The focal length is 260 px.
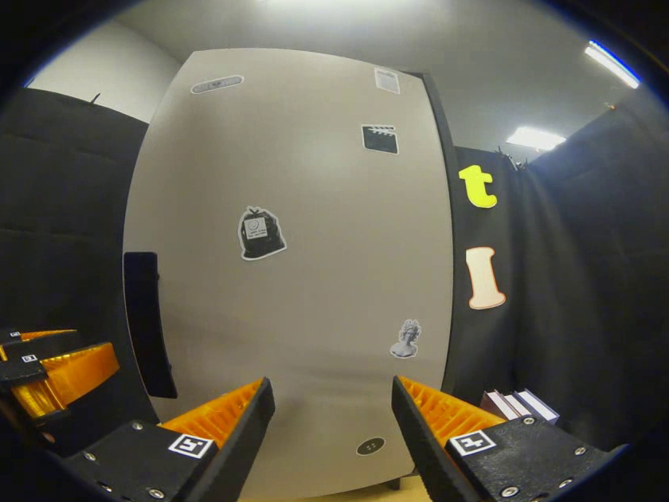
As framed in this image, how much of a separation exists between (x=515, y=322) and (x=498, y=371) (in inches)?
9.23

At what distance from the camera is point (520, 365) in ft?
2.315

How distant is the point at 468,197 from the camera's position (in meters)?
1.079

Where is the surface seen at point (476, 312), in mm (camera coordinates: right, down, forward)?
(552, 261, 848)

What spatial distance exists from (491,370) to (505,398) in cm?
48.1

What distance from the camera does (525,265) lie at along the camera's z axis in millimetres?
856

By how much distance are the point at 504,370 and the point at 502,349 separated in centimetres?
10.3

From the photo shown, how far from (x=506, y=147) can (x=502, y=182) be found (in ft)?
1.196

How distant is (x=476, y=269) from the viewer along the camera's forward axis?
0.924m

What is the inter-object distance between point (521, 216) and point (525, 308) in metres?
0.495

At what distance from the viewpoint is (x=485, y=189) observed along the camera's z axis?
3.543 ft

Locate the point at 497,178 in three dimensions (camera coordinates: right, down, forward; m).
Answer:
(0.851, -0.444, 1.090)

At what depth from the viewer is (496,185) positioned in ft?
3.528

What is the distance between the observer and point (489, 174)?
110.8 cm

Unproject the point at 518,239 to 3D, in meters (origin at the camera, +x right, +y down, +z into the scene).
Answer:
(0.824, -0.075, 0.928)

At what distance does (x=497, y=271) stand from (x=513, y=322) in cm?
24.9

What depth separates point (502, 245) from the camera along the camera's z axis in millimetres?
943

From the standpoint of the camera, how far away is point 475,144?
121.0cm
